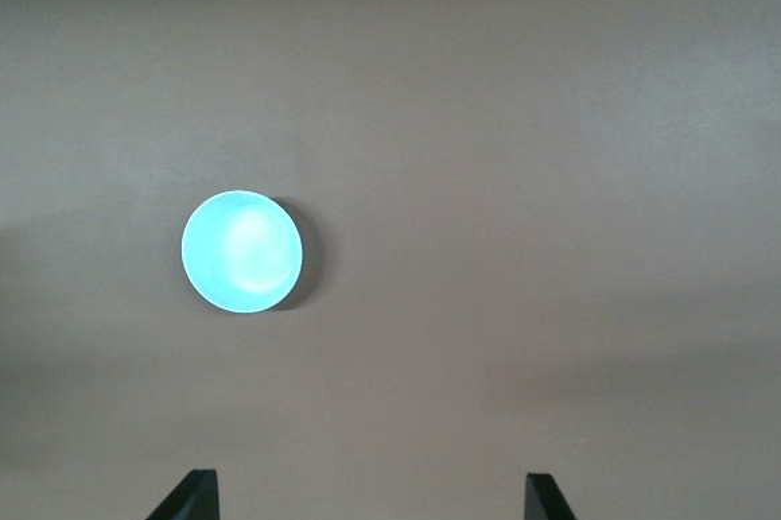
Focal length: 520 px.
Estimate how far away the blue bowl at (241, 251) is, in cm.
52.4
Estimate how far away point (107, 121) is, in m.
0.532
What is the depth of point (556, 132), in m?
0.523
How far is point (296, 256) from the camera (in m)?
0.526
